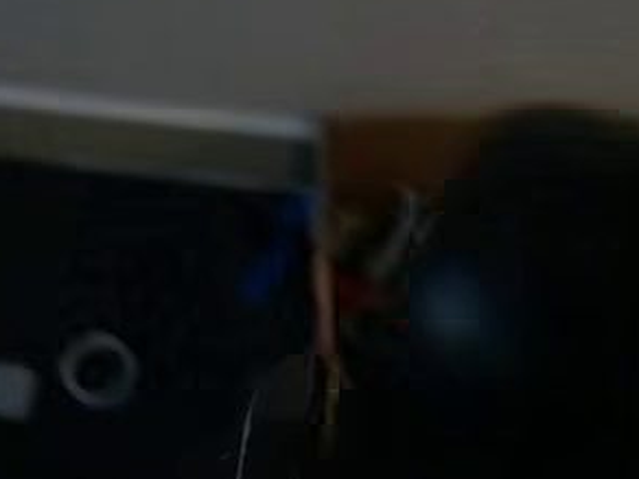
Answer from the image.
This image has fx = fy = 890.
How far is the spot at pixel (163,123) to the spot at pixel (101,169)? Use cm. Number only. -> 9.4
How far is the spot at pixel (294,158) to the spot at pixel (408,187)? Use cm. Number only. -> 10.4
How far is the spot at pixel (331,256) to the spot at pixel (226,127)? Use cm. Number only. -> 17.2
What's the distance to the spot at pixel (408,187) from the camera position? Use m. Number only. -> 0.678
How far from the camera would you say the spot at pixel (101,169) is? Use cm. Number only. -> 76.7
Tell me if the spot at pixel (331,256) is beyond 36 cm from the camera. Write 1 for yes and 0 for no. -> 1
